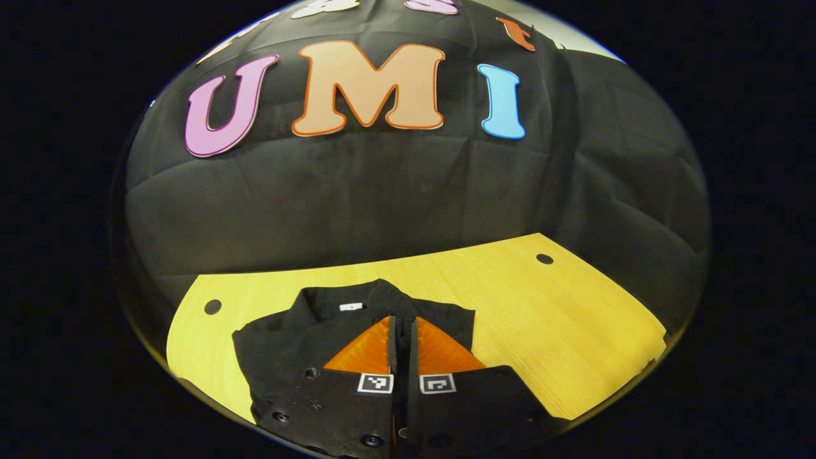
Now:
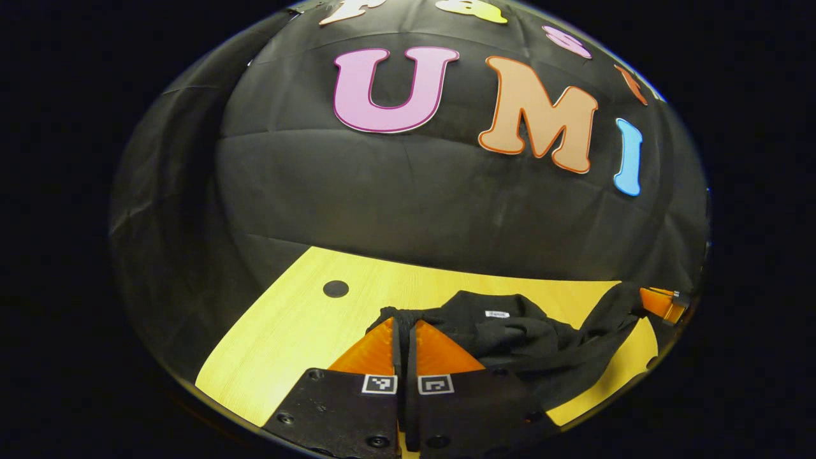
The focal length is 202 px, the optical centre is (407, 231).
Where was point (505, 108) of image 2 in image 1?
[317, 89]
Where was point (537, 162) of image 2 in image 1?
[370, 131]
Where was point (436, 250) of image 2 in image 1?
[295, 250]
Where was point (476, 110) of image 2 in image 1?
[291, 102]
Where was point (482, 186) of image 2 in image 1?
[311, 174]
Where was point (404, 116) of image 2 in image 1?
[231, 132]
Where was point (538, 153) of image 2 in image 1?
[365, 121]
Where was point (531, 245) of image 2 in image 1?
[392, 220]
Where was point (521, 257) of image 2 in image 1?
[387, 237]
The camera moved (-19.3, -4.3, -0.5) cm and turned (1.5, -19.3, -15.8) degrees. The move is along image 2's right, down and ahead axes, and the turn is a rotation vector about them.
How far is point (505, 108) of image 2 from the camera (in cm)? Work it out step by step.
Match in image 1: (317, 89)
Lens distortion: too large to triangulate
Estimated depth: about 32.9 cm
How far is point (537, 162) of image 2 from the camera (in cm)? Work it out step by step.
Match in image 1: (370, 131)
Lens distortion: too large to triangulate
Estimated depth: about 36.7 cm
